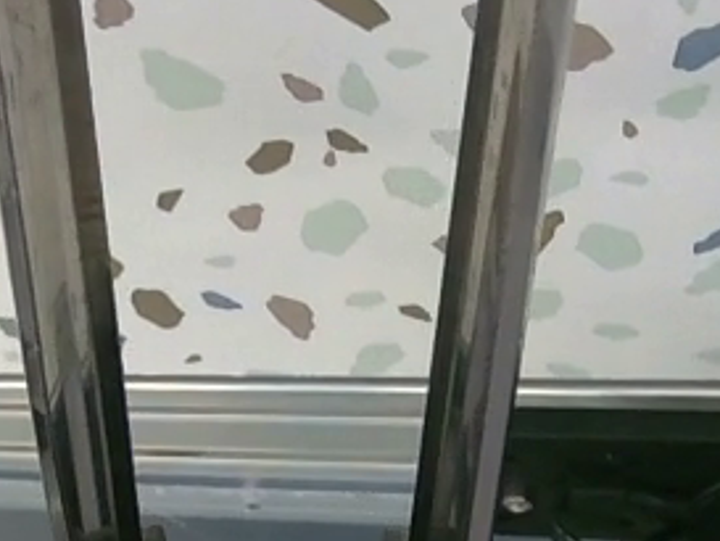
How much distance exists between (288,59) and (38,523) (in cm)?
27.2

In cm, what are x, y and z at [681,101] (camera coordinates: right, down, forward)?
(6.8, -3.5, 23.3)

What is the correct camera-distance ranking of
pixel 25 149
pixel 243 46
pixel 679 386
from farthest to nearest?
pixel 679 386 → pixel 243 46 → pixel 25 149

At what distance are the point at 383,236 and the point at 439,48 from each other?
0.059 meters

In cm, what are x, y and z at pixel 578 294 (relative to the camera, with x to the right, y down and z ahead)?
(5.8, 0.7, 28.4)

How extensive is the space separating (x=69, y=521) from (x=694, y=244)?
21.9 centimetres

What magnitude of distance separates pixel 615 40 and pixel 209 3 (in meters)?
0.083

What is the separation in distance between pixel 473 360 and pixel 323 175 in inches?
7.59

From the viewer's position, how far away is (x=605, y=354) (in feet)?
0.994

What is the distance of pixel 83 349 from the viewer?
0.234 ft

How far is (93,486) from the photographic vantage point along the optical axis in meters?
0.073

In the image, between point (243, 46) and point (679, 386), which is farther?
point (679, 386)

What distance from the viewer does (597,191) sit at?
0.836ft

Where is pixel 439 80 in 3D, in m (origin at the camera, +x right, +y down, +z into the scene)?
(0.017, -0.040, 0.234)

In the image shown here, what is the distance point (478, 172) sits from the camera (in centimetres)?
6.7

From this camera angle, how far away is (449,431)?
73 mm

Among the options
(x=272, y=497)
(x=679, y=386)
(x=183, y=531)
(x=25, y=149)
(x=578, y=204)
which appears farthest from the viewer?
(x=183, y=531)

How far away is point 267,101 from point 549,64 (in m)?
0.183

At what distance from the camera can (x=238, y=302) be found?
301mm

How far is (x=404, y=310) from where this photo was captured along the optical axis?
29.6 cm

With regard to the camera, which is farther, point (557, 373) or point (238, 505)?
point (238, 505)

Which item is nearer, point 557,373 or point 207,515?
point 557,373

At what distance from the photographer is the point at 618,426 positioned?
1.053 feet
